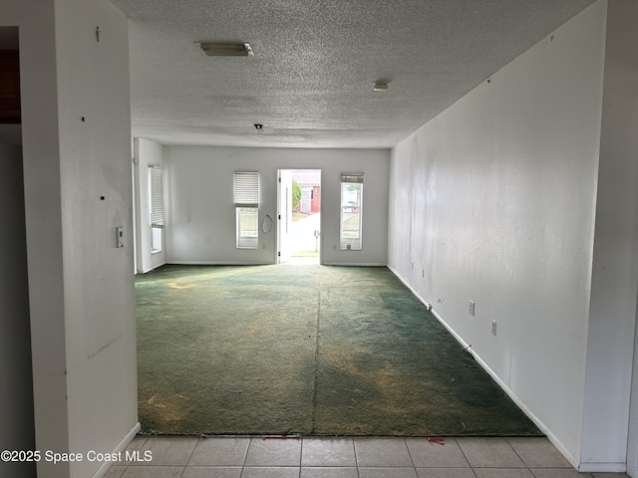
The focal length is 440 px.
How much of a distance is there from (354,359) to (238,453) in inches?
58.5

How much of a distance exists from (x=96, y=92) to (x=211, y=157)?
647cm

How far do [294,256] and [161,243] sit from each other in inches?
117

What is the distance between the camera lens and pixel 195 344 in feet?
13.0

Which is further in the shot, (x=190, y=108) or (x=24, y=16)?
(x=190, y=108)

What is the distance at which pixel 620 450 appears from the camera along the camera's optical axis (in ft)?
7.05

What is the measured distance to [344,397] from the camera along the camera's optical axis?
115 inches

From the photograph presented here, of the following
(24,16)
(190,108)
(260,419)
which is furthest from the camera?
(190,108)

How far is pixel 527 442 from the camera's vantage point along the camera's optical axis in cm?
241

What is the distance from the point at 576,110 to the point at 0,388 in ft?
9.75

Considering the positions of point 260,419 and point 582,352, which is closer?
point 582,352

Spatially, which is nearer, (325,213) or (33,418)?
(33,418)

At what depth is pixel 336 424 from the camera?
8.46 ft

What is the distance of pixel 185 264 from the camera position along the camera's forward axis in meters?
8.55

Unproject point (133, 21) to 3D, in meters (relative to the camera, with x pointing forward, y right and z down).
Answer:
(2.39, -1.00, -1.18)

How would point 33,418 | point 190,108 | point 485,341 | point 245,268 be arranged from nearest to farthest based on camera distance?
point 33,418
point 485,341
point 190,108
point 245,268

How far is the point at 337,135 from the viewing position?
259 inches

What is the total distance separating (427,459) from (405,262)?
4.72 meters

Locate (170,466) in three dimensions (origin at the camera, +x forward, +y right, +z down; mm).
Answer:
(2189, -731, 1124)

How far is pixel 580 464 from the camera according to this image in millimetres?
2146

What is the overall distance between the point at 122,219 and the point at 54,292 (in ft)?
2.03

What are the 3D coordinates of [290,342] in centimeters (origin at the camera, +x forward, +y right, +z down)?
(401, -26, 93)

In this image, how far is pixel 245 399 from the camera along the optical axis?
2867 millimetres
